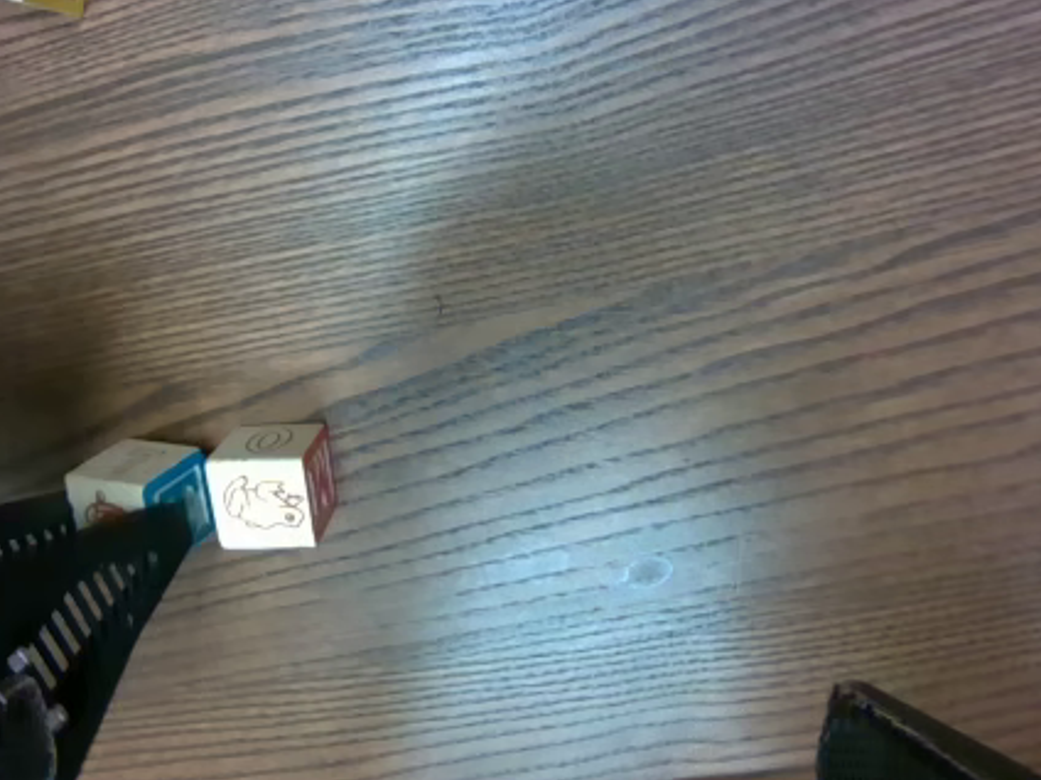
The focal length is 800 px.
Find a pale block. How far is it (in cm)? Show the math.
Position in the image: (271, 462)
Edge pixels: (271, 425), (271, 548)
Apparent size = 548 - 425 = 123 px
True size ~ 3.8 cm
Depth = focal length * true size / apparent size = 800 * 3.8 / 123 = 24.7 cm
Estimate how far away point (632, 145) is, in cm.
21.7
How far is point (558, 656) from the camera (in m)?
0.279
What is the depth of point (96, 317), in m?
0.255
